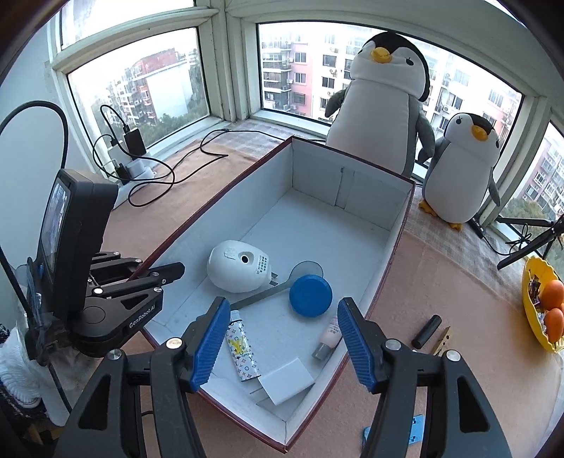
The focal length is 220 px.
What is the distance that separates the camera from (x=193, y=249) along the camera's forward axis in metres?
0.228

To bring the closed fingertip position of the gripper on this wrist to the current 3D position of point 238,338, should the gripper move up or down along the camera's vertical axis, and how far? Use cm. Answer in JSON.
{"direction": "down", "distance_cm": 6.6}

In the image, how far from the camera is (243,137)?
1.657ft

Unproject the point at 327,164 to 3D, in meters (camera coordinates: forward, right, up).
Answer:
(0.298, 0.064, 0.117)

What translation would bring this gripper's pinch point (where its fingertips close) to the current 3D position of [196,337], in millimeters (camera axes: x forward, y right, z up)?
(-50, -37, -2)

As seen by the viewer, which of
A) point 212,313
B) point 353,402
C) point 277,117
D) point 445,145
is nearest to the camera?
point 212,313

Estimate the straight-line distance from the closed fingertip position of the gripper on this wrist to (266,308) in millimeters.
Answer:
131

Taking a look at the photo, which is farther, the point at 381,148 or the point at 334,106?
the point at 334,106

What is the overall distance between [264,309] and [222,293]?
0.057 metres

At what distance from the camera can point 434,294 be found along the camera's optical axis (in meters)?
0.253

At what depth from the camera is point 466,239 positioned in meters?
0.311

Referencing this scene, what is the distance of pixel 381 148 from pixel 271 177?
0.643ft

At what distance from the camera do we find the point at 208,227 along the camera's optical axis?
0.232 metres

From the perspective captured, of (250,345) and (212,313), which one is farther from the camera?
(250,345)

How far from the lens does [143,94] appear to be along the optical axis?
1.182ft

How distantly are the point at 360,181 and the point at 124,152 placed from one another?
0.462 metres

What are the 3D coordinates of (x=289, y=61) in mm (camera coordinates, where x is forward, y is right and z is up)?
(414, 16, 474)

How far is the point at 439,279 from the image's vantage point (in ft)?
0.875

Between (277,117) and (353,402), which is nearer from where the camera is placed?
(353,402)

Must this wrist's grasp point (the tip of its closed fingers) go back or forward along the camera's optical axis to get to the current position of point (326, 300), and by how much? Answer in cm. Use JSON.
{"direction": "forward", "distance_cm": 11.0}

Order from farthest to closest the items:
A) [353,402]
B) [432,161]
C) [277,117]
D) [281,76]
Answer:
[277,117] > [281,76] > [432,161] > [353,402]

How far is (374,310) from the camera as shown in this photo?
0.247 meters

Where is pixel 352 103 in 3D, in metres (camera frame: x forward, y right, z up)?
(0.301, 0.119, 0.243)

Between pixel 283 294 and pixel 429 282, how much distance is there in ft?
0.708

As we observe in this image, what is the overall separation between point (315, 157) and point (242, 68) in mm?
415

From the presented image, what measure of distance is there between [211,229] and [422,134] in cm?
36.5

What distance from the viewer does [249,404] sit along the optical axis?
0.166 m
